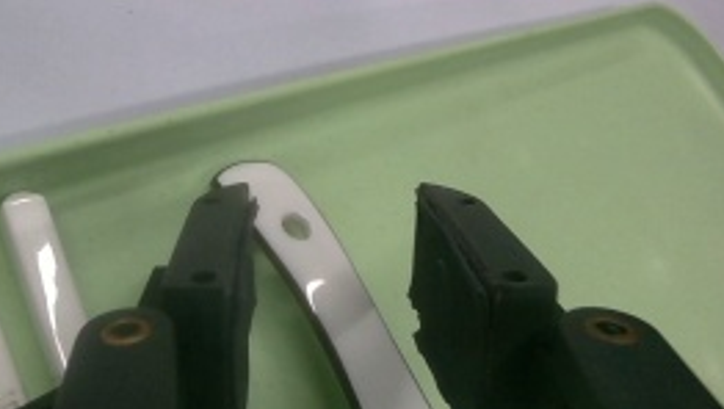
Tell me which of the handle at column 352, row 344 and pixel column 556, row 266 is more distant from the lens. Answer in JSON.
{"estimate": "pixel column 556, row 266"}
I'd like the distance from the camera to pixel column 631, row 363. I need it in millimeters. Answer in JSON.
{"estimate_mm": 66}
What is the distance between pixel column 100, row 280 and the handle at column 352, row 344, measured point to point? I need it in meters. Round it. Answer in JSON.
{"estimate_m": 0.05}
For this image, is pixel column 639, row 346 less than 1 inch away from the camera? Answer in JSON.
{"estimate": false}
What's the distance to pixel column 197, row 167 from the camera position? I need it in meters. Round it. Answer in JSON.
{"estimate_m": 0.12}
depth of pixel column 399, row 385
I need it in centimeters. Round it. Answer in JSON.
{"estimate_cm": 12}
